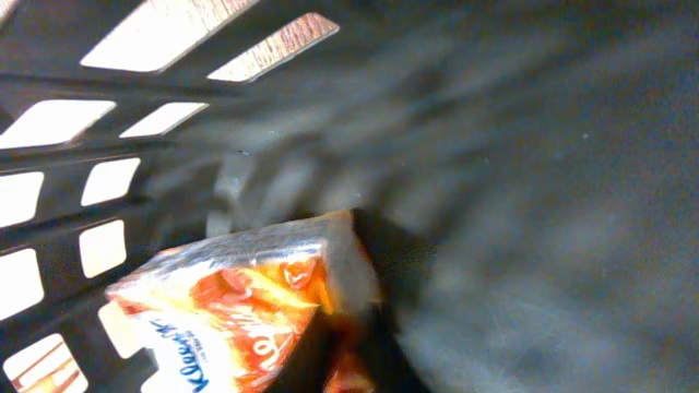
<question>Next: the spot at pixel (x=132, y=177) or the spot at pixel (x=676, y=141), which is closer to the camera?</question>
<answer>spot at pixel (x=676, y=141)</answer>
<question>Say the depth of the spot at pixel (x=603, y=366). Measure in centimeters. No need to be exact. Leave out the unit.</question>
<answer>9</answer>
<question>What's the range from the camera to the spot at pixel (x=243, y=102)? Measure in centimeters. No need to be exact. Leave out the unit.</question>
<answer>9</answer>
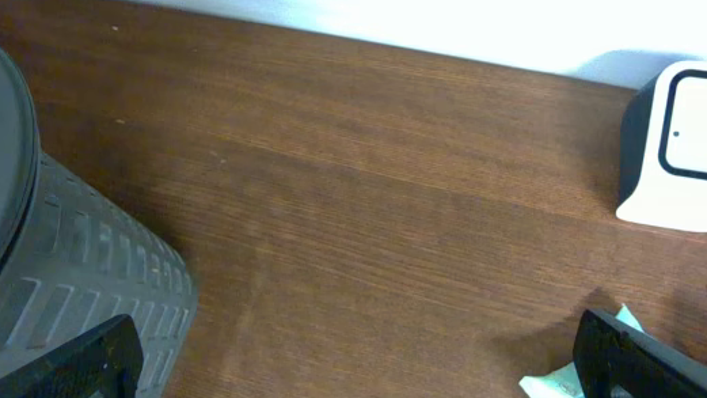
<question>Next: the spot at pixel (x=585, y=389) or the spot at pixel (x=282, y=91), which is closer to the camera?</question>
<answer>spot at pixel (x=585, y=389)</answer>
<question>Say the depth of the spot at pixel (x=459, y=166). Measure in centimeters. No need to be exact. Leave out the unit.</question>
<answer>43</answer>
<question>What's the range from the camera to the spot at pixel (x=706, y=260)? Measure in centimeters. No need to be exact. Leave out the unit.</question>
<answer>38</answer>
